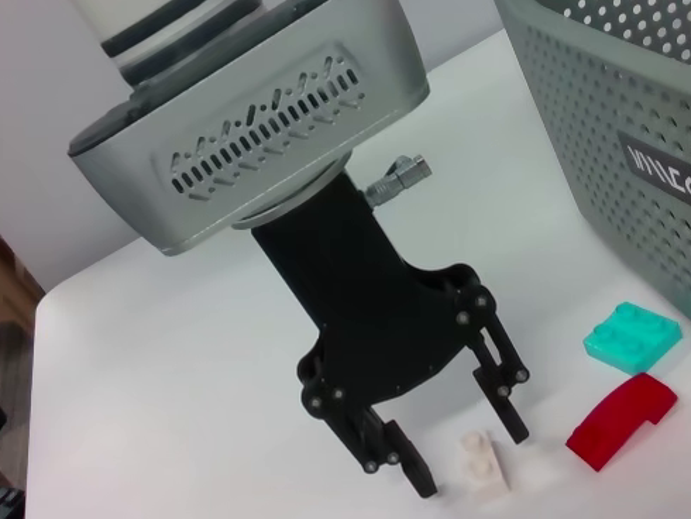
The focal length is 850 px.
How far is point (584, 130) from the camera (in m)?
0.384
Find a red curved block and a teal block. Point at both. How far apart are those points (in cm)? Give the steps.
Red curved block: at (619, 418), depth ≈ 35.5 cm
Teal block: at (633, 336), depth ≈ 38.9 cm
Gap across the image ≈ 3.3 cm
Depth gap = 38.9 - 35.5 = 3.4 cm
Straight-line distance = √(gap across the image² + depth gap²) = √(3.3² + 3.4²) = 4.7 cm
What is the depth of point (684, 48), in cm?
50.2
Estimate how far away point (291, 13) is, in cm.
26.1
